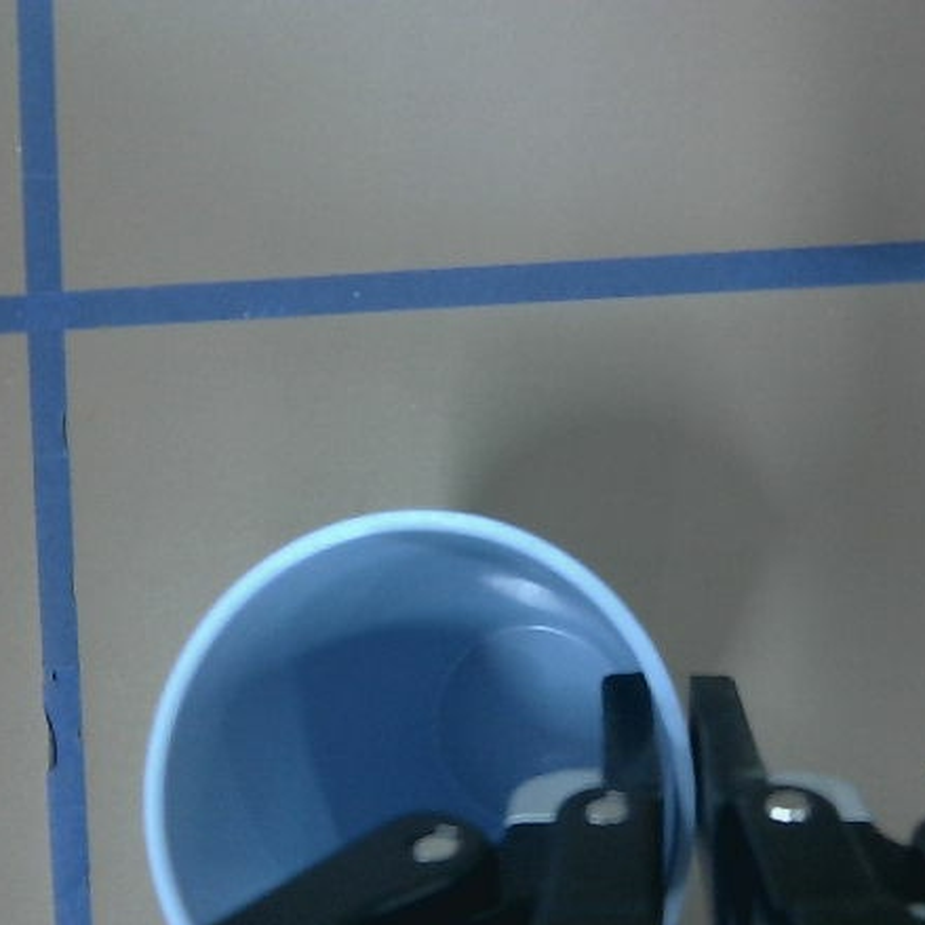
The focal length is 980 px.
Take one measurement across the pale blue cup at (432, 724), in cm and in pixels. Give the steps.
Real size ≈ 8.2 cm
Endpoints: (152, 727), (685, 722)
Size in the image = √((685 − 152)² + (727 − 722)²) = 533 px
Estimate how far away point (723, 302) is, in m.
0.23
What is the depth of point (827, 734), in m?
0.23
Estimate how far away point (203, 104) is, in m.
0.25
